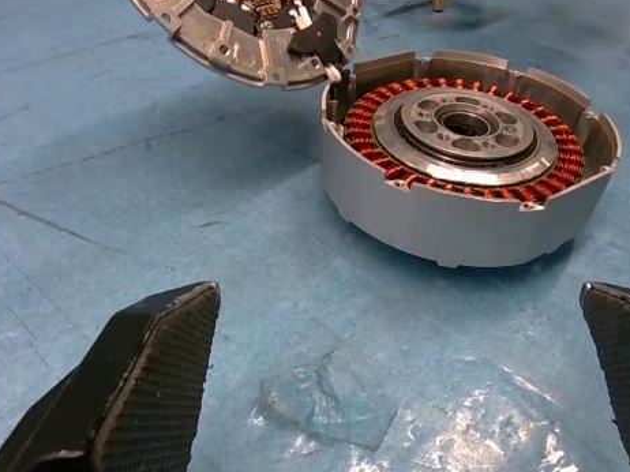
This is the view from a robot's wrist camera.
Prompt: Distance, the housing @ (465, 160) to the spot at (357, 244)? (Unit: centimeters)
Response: 4.2 cm

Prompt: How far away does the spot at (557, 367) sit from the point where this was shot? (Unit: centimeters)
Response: 13.8 cm

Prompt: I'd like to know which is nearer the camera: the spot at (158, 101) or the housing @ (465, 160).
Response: the housing @ (465, 160)

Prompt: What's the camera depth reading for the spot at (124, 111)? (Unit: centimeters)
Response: 22.5 cm

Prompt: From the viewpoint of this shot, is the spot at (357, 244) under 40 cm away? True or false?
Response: true

